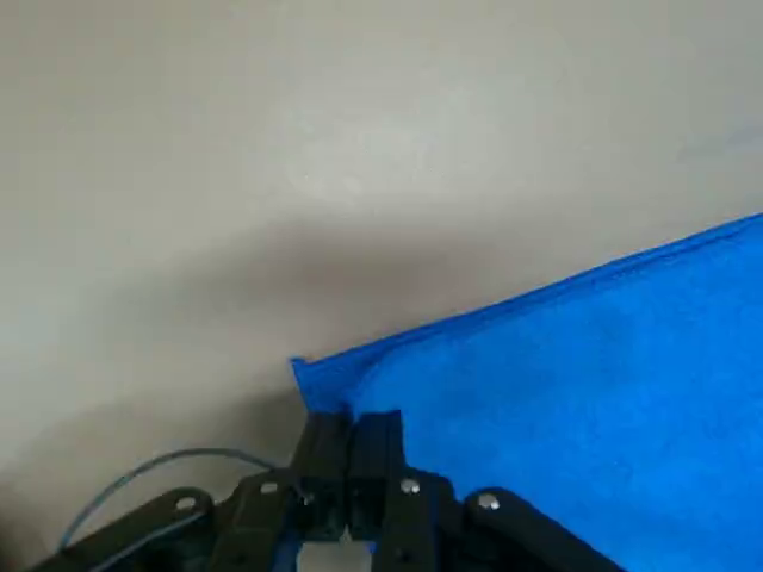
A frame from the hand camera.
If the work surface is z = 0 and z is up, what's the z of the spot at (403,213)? It's 0 millimeters up.
